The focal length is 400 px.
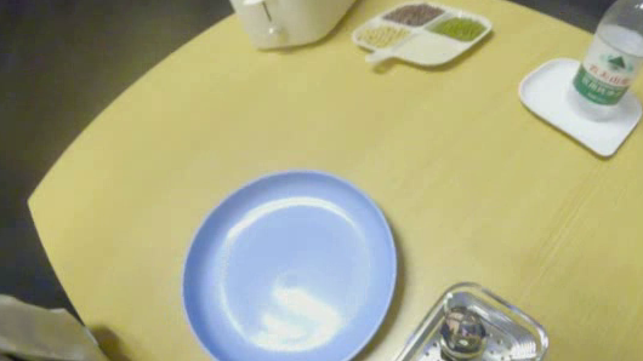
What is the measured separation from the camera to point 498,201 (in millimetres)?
358

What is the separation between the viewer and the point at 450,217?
364mm

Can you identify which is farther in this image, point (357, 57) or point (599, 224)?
point (357, 57)

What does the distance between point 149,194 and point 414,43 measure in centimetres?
40.5

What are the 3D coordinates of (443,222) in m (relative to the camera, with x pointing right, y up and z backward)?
(0.115, -0.045, -0.363)

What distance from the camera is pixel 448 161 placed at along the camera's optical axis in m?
0.399

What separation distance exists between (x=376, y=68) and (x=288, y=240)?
278 mm

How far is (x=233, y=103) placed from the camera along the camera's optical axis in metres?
0.550

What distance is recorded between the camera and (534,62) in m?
0.453

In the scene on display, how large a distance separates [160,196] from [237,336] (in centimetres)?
24.9

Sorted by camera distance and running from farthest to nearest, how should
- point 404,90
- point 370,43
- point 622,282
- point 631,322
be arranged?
point 370,43
point 404,90
point 622,282
point 631,322

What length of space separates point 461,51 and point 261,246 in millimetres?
353

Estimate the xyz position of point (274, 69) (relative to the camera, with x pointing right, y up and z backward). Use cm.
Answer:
(-8.0, 18.8, -56.6)

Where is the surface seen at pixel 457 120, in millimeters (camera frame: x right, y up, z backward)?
(144, 81, -425)

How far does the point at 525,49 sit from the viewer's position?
470 millimetres

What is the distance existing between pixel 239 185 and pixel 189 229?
0.082 m

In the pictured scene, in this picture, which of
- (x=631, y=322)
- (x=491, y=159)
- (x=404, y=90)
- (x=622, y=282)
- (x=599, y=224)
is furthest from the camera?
(x=404, y=90)

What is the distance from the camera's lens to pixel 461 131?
0.416 meters

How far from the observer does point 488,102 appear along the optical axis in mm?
430

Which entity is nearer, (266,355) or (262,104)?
(266,355)

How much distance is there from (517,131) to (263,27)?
38.7 cm

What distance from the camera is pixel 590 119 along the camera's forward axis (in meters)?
0.377

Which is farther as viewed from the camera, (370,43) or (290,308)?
(370,43)
